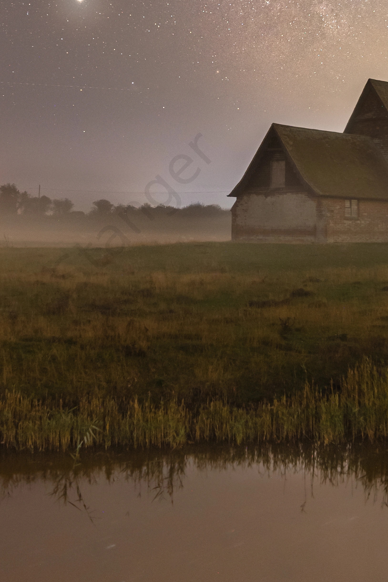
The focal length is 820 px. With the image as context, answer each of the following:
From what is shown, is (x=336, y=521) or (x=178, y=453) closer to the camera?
(x=336, y=521)

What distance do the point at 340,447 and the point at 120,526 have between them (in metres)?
3.24

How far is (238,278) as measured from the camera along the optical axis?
21723mm

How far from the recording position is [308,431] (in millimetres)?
9861

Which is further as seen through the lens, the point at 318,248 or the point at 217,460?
the point at 318,248

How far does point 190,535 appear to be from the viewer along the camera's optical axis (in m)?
6.86

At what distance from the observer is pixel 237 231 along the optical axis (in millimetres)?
40597

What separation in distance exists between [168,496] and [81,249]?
29.2 meters

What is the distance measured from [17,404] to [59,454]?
129cm

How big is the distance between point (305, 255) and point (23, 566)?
75.5 feet

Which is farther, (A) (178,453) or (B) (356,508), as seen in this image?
(A) (178,453)

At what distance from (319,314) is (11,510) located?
8.68m

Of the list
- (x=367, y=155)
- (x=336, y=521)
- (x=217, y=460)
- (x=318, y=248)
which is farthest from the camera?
(x=367, y=155)

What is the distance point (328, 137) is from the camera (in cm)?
3979

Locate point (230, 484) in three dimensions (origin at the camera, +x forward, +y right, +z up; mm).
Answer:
(8229, 371, -1887)

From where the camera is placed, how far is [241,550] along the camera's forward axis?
6.53 m

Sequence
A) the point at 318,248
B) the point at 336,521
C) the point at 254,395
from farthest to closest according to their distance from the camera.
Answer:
the point at 318,248, the point at 254,395, the point at 336,521

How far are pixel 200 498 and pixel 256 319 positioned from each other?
7532mm

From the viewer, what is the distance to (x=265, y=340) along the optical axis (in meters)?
13.3

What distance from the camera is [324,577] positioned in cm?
598

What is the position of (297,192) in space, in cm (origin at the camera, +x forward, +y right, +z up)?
(3695, 473, 448)

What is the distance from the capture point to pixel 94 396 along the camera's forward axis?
10779 millimetres

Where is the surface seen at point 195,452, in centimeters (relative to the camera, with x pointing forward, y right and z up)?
(933, 3, -179)
